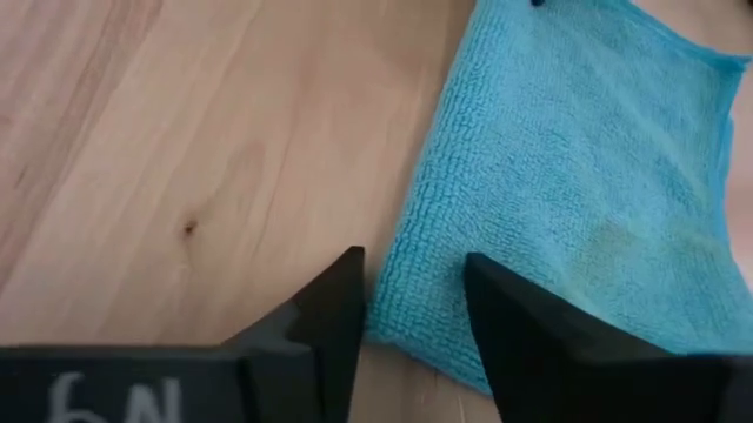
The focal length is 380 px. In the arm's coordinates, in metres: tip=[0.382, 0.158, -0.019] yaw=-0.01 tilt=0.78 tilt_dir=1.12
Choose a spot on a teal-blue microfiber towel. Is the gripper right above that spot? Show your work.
Teal-blue microfiber towel: at (573, 163)
Going straight down, the gripper lands at: (412, 272)
Offset right in the image ≈ 0.062 m
Offset up in the image ≈ 0.042 m
Image right, in the arm's axes = (cos(yaw), sin(yaw)) = (cos(-0.01), sin(-0.01)) = (1.000, -0.010)
Image up, in the arm's axes = (-sin(yaw), cos(yaw)) = (0.010, 1.000)
Move = offset right × image right + offset up × image up = 0.062 × (1.000, -0.010) + 0.042 × (0.010, 1.000) = (0.062, 0.041) m
New position = tip + move = (0.382, 0.158) + (0.062, 0.041) = (0.444, 0.199) m
Length of the move = √(0.062² + 0.041²) = 0.074 m
Lined up (within 0.02 m)? 0.074 ≥ 0.02, so no
